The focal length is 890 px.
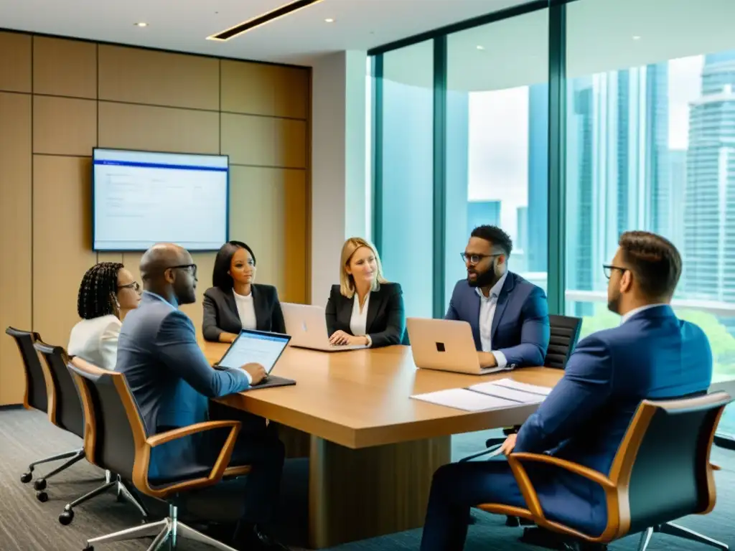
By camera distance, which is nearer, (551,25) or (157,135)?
(551,25)

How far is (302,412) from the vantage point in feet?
10.9

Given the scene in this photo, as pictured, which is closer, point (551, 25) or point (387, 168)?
point (551, 25)

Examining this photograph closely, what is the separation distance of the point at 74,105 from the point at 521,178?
408cm

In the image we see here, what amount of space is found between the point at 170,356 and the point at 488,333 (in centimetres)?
196

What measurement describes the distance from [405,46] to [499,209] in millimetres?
2040

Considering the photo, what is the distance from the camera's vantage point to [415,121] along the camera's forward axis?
8.46 meters

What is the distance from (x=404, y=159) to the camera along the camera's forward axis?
8.60 m

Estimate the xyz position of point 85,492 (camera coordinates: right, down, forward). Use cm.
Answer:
(-163, 126, 516)

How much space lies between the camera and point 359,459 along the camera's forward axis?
432cm

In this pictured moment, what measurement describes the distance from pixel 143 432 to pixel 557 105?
4.61 m

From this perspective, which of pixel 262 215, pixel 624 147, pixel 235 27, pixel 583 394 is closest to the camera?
pixel 583 394

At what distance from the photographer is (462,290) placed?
507 cm

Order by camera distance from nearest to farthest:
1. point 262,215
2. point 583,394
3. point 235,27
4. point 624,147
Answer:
point 583,394 < point 624,147 < point 235,27 < point 262,215

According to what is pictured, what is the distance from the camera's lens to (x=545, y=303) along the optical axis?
4.70 m

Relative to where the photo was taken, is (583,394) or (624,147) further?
(624,147)

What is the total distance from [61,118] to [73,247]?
1181 mm

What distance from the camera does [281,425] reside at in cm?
557

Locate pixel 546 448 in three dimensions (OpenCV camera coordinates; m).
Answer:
(0.62, 0.60, 3.08)

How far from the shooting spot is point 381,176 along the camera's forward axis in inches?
350

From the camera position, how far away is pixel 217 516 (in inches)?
178

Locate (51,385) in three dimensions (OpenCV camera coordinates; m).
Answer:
(-1.70, 0.59, 4.79)

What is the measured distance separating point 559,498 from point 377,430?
2.14ft
